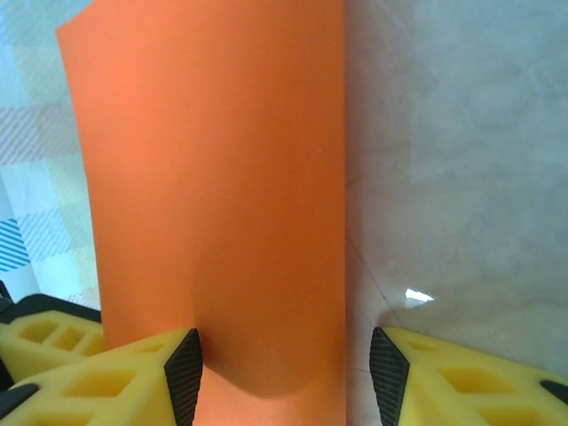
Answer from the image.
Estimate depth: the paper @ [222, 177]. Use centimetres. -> ~8 cm
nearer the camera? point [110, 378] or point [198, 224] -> Point [110, 378]
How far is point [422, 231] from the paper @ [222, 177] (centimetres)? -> ~5 cm
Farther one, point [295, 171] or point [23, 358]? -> Point [23, 358]
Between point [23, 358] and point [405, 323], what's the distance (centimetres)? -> ~13 cm
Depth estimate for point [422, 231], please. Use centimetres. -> ~8 cm
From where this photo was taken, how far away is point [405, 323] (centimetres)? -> ~9 cm
